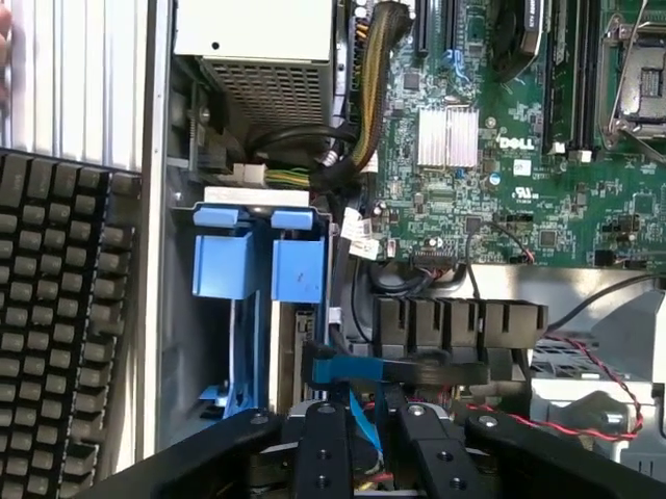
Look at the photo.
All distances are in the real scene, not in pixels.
Question: Please determine how far apart the spot at 244,427 and the spot at 132,44 are.
Answer: 34.9 centimeters.

Question: Tell me how far into the scene the spot at 555,141 sits, measured from the camera.
Answer: 29.6 centimeters.

Question: What's farther from the viewpoint: the spot at 197,349 or the spot at 244,427?
Answer: The spot at 197,349.

Question: From this vantage point, how far off is the spot at 357,172?
Answer: 24.6 centimeters.

